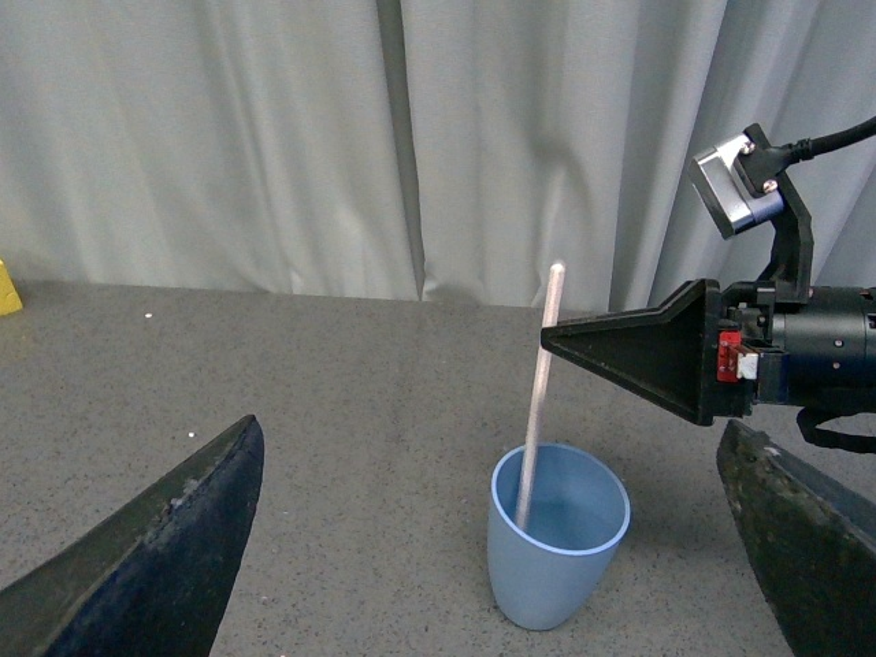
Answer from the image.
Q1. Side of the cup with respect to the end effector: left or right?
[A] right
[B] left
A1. A

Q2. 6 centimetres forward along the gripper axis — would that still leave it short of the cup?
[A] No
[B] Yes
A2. B

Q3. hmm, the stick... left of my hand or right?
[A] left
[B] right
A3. B

